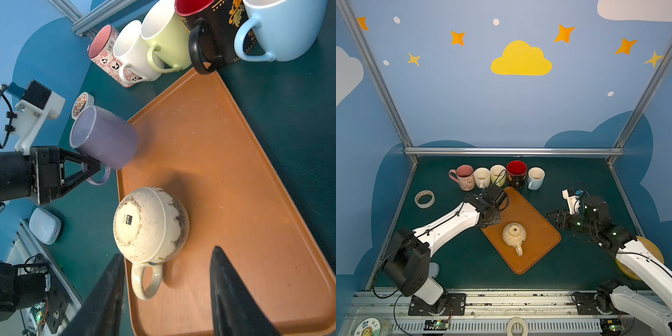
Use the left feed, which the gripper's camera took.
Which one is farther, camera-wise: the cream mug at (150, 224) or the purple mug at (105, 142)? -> That's the purple mug.
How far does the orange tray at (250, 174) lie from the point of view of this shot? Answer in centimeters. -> Looks like 26.3 cm.
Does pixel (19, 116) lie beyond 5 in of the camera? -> yes
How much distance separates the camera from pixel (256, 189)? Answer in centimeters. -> The camera is 25.5 cm from pixel (256, 189).
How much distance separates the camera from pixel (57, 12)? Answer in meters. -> I'd say 0.620 m.
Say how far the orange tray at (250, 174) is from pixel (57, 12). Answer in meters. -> That's roughly 0.817 m.
